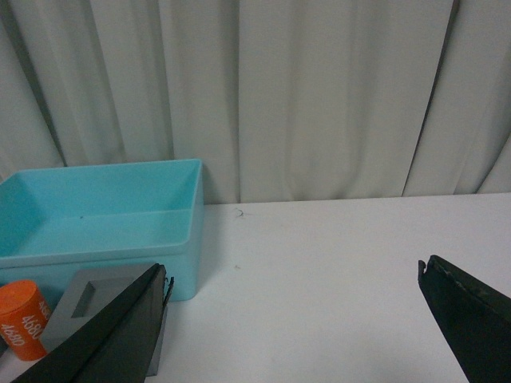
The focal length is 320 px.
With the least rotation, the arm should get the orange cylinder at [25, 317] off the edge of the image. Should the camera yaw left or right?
Right
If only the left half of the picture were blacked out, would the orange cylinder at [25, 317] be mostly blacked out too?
Yes
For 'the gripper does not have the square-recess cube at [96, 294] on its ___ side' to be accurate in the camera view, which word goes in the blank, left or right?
Right
